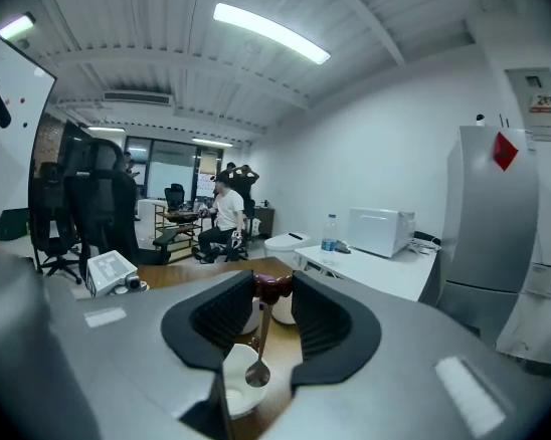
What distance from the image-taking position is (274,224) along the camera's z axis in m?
3.368

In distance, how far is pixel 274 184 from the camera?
10.966ft

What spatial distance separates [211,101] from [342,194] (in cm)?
319.3

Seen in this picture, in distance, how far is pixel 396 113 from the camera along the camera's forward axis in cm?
114.6

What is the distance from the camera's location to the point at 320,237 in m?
2.234

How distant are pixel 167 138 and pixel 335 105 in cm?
473.0

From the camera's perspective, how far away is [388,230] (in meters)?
0.695

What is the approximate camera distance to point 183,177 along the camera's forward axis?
4168mm

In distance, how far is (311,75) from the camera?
167.0cm

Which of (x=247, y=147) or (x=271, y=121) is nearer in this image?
(x=271, y=121)

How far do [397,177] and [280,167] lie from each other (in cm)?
234.0

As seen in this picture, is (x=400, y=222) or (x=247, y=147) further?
(x=247, y=147)

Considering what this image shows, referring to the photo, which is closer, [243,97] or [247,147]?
[243,97]

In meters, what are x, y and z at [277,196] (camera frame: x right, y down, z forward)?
(0.033, -0.512, 3.257)

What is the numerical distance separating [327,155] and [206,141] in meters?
3.789

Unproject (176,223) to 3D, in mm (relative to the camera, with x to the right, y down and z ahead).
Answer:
(-1656, 87, 2294)

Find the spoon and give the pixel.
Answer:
(256,372)

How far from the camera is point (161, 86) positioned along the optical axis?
182.2 centimetres
